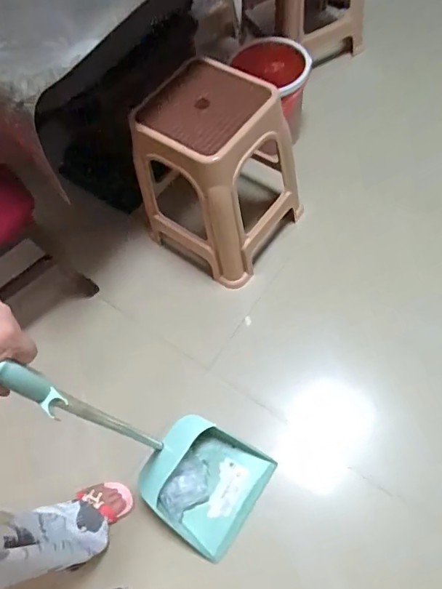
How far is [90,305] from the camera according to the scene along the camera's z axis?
1462 mm

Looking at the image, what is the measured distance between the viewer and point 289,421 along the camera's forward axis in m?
1.40

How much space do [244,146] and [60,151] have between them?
0.48 meters

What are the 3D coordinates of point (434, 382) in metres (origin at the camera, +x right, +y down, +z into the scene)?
(0.602, 0.249, 1.316)

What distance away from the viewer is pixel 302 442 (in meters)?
1.37

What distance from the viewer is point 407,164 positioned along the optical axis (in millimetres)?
1458

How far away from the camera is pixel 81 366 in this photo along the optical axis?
146.8 centimetres

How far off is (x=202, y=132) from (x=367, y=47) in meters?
0.95

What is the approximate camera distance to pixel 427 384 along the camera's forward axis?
1.32 m

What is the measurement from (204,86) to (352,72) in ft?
2.58

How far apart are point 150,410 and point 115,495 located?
338mm

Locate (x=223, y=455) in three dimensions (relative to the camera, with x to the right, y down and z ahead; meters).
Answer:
(0.006, 0.408, 1.179)

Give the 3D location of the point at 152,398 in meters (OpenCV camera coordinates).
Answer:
(-0.216, 0.326, 1.467)

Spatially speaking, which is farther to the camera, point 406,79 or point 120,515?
point 406,79

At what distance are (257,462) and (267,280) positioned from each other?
0.54 meters

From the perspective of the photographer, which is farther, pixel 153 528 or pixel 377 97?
pixel 377 97

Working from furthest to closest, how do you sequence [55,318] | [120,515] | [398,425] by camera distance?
[55,318], [398,425], [120,515]

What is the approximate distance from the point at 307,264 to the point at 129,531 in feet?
2.93

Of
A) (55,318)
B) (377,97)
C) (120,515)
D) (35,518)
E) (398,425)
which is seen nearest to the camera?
(35,518)

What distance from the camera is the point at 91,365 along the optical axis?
1472 mm

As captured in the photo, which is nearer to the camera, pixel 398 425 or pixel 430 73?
pixel 398 425

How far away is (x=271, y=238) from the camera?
142.8 cm

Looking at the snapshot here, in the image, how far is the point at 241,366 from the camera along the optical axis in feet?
4.79
